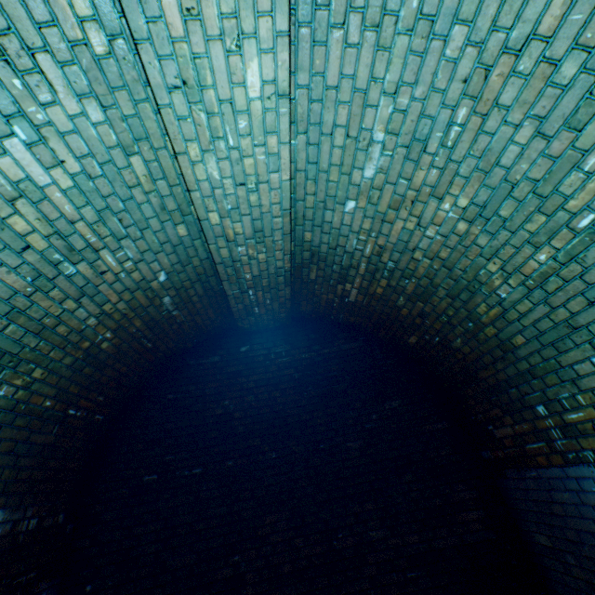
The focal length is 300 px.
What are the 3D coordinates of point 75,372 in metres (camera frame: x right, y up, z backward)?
(-2.13, -0.72, -2.86)

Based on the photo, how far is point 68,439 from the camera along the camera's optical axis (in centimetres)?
298

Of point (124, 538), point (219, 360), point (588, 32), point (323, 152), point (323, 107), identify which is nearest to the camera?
point (588, 32)

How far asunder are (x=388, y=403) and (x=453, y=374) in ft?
3.01

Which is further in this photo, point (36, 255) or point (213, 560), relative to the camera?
point (213, 560)

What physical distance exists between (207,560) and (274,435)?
139 centimetres

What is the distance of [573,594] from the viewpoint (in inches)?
102

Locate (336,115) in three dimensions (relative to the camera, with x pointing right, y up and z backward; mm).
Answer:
(269, 1267, -2074)

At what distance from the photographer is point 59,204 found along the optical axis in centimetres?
201

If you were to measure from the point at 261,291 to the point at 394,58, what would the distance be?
2602 mm

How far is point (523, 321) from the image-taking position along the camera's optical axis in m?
2.43

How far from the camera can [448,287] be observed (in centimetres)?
288

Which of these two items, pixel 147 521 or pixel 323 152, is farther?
pixel 147 521

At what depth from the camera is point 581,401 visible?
86.6 inches

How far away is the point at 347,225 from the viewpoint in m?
2.91

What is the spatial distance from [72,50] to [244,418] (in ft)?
12.4

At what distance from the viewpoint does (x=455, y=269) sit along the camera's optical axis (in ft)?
8.82

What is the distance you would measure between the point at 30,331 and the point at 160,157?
167 cm

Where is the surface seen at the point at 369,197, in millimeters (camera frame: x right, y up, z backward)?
(624, 866, -2578)

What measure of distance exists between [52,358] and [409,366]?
4.00 metres

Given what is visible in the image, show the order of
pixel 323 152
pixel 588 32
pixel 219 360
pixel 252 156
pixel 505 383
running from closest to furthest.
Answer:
pixel 588 32 → pixel 252 156 → pixel 323 152 → pixel 505 383 → pixel 219 360

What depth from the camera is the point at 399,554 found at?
3207 millimetres

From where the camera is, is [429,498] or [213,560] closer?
[213,560]
